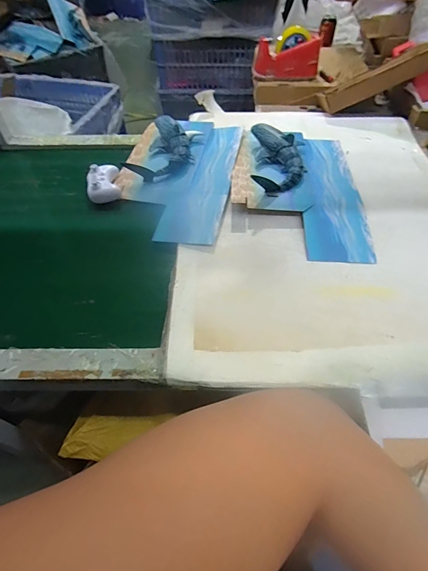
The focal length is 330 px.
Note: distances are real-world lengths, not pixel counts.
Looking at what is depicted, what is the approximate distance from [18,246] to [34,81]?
188.7 centimetres

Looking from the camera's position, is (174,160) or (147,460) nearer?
(147,460)

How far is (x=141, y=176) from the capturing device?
0.80m

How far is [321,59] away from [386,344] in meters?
1.17

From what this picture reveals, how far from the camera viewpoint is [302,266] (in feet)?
2.06

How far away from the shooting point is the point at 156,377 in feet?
1.62

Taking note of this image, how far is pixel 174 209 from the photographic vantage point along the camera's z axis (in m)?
0.73

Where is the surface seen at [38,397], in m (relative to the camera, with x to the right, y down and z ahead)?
(-0.455, 0.290, 0.857)

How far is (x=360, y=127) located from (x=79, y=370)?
0.94 metres

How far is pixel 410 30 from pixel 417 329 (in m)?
1.11

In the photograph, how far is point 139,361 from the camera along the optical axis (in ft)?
1.66

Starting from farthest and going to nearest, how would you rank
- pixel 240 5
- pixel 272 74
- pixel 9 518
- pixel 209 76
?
pixel 209 76, pixel 240 5, pixel 272 74, pixel 9 518

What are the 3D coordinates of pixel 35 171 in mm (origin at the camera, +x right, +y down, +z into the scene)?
(-485, -309, 897)

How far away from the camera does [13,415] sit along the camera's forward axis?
841mm

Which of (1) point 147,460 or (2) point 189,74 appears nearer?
(1) point 147,460

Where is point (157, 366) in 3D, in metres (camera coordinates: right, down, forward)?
(-0.085, 0.123, 0.499)

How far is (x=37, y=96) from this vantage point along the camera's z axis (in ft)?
6.61

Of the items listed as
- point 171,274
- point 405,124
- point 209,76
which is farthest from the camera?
point 209,76

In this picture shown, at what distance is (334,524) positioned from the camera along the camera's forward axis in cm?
24.6

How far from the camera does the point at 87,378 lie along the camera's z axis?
49.7cm

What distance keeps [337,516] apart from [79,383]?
389 millimetres

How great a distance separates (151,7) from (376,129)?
140.0cm

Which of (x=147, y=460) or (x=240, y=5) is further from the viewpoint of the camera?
(x=240, y=5)
